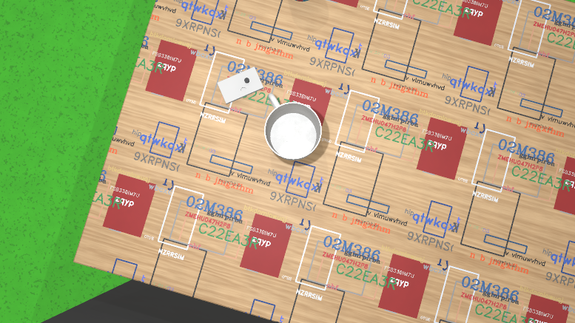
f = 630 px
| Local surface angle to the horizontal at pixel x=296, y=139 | 0° |
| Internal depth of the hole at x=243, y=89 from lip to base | 0.004m |
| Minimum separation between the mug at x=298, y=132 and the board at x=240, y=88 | 0.037m |
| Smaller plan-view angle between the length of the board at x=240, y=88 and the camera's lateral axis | 24° |
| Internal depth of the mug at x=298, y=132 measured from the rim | 0.090m |
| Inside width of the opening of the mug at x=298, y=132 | 0.095m |
